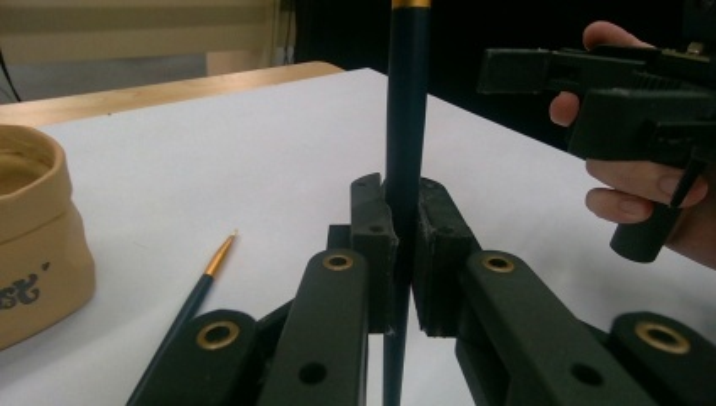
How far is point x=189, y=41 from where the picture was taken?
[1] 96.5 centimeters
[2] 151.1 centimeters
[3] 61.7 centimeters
2
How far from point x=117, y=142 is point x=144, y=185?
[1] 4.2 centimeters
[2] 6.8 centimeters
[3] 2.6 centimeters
2
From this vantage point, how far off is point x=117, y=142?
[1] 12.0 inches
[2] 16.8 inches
1
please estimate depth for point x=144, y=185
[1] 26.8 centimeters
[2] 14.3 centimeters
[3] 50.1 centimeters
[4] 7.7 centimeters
1
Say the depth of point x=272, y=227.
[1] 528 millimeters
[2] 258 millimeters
2
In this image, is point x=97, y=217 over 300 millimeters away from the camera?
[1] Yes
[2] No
2
